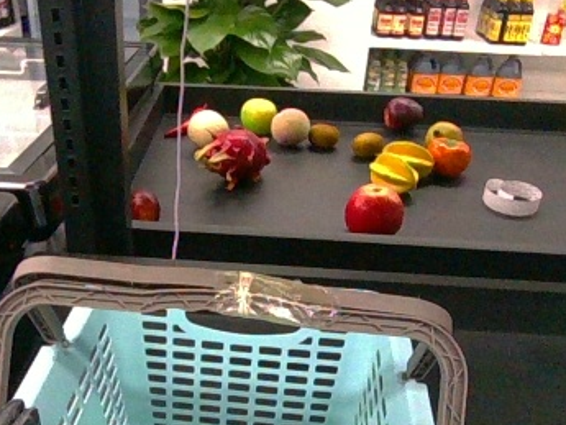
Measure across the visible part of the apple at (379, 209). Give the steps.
True size ≈ 9.8 cm
Endpoints: (345, 209), (404, 209)
Size in the image = 404 − 345 = 59 px
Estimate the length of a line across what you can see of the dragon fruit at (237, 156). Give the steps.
True size ≈ 11.1 cm
Endpoints: (216, 138), (259, 176)
Size in the image = √((259 − 216)² + (176 − 138)²) = 57 px
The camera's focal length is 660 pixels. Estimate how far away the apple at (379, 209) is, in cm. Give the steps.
Distance = focal length × true size / size in the image = 660 × 9.8 / 59 = 109.6 cm
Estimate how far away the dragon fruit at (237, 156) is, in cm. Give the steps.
Distance = focal length × true size / size in the image = 660 × 11.1 / 57 = 128.5 cm
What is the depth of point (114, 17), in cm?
77.1
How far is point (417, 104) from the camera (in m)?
1.577
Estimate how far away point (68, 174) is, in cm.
84.5
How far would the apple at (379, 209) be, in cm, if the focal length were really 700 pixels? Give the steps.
Distance = focal length × true size / size in the image = 700 × 9.8 / 59 = 116.3 cm
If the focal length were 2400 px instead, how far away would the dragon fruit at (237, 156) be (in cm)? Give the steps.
Distance = focal length × true size / size in the image = 2400 × 11.1 / 57 = 467.4 cm
